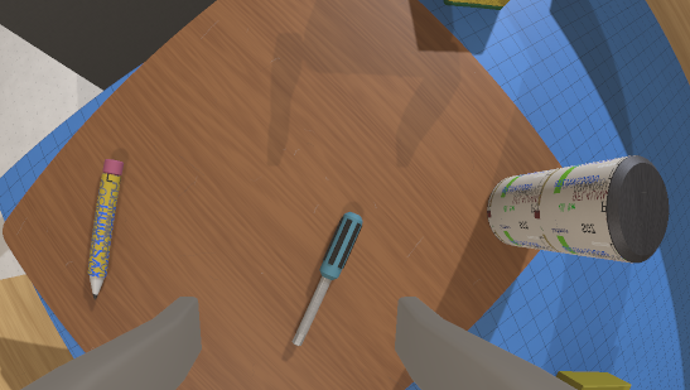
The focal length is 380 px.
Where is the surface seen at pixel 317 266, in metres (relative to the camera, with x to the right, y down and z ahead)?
(-0.019, 0.050, 0.261)

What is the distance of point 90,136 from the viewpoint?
0.244 m

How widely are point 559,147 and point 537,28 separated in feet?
0.357

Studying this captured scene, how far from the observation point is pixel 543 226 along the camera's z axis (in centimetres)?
20.5

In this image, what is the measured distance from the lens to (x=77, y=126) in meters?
0.244

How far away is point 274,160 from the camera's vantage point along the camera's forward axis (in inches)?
10.27

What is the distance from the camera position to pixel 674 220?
0.310m

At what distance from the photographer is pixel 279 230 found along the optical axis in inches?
10.20

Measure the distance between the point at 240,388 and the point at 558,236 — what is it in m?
0.237

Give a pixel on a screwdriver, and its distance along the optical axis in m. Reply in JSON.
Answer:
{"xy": [331, 266], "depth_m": 0.248}

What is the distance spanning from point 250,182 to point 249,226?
31mm

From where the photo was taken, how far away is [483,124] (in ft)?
0.924

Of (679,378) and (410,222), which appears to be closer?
(410,222)

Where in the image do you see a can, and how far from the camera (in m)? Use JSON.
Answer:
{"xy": [584, 210], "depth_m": 0.166}

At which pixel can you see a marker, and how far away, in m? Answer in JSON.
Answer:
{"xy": [104, 224], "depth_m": 0.230}

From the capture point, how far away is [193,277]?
0.250 m

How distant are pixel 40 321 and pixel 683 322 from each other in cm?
97.8

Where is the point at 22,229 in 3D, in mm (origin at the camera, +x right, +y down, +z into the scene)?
(-262, 27, 232)
